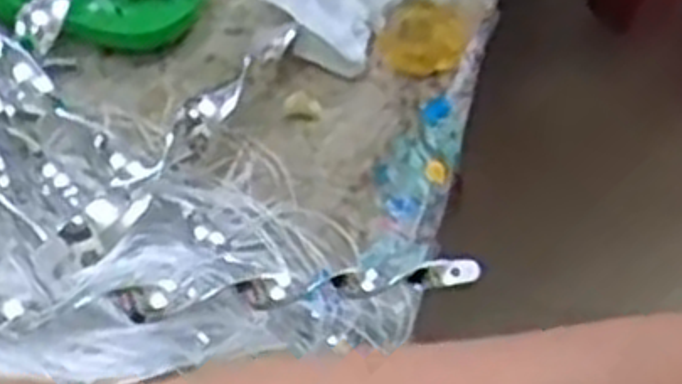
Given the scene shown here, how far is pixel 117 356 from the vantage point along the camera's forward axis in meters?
0.488

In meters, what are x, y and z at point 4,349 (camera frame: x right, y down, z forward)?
(-0.137, 0.064, 0.492)

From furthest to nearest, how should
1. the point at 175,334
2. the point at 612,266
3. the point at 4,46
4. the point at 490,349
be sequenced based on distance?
the point at 612,266 → the point at 4,46 → the point at 175,334 → the point at 490,349

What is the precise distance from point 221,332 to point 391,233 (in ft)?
0.318

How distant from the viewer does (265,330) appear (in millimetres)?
499

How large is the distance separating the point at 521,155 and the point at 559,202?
0.275 feet

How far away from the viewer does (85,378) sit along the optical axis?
1.584 ft

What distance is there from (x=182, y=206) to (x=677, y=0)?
3.055ft

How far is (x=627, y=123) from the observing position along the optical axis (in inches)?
60.58

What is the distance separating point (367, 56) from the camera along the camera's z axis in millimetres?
597

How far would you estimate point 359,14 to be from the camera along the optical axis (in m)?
0.609

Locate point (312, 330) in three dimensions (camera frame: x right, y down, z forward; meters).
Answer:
(-0.012, 0.058, 0.503)

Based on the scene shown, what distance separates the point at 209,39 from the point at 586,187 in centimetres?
108.7

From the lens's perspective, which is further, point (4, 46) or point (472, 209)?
point (472, 209)

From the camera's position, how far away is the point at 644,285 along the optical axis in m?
1.661

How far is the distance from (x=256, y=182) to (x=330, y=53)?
8.1 centimetres

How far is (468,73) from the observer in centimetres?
60.4

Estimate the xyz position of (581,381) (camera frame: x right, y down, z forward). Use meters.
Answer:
(0.072, 0.056, 0.357)

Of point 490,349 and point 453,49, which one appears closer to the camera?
point 490,349

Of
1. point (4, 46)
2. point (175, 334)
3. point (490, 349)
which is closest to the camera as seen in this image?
point (490, 349)

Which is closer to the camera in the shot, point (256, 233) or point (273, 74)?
point (256, 233)

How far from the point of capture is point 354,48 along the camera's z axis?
0.598 metres

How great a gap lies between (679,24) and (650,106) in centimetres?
16.1
